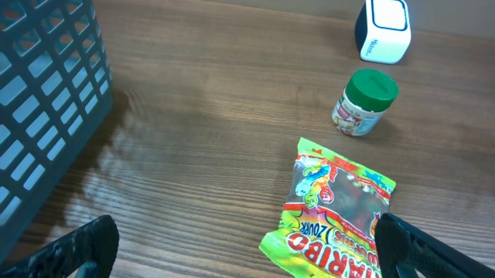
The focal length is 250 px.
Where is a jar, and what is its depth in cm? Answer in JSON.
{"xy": [370, 93], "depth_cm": 33.6}
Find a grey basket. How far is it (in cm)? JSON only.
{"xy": [56, 76], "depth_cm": 25.4}
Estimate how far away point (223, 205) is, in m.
0.308
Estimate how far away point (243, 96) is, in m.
0.427
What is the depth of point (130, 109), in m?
0.386
